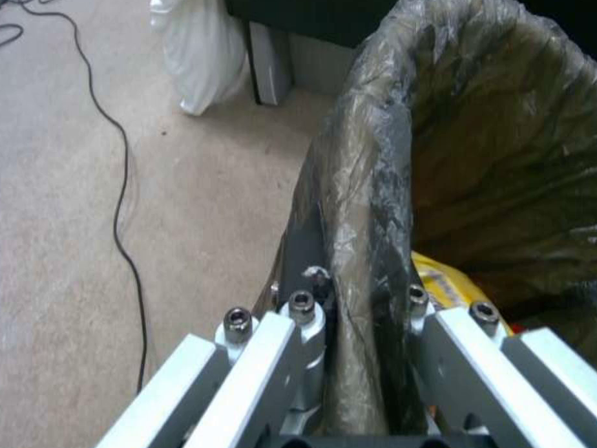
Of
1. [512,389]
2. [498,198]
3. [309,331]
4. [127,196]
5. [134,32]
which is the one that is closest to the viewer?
[512,389]

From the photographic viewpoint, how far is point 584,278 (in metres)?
0.205

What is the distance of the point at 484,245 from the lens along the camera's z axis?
22.9cm

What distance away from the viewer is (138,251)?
0.643 metres

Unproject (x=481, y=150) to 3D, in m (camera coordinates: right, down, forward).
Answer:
(0.112, -0.034, 0.194)

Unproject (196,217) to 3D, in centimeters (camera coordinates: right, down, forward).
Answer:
(-21.9, -1.0, 67.9)

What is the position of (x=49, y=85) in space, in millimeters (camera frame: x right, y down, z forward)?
(-806, -337, 1010)

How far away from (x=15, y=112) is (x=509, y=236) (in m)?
1.256

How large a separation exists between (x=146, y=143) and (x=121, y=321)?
1.287ft

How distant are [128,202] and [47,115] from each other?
1.489ft

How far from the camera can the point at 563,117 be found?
0.176 meters

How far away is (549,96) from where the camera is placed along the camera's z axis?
6.73 inches

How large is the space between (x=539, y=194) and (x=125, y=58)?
1.204 meters

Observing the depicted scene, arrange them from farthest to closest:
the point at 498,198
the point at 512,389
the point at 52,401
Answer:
1. the point at 52,401
2. the point at 498,198
3. the point at 512,389

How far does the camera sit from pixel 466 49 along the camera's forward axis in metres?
0.149

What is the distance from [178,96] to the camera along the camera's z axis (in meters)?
0.922

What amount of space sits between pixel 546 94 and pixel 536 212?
0.063m

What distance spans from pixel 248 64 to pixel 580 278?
82.4 centimetres

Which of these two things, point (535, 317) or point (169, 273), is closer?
point (535, 317)

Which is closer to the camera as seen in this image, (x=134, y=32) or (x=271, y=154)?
(x=271, y=154)

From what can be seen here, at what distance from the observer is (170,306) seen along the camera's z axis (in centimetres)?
57.3

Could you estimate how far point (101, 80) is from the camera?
3.286ft

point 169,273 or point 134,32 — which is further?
point 134,32
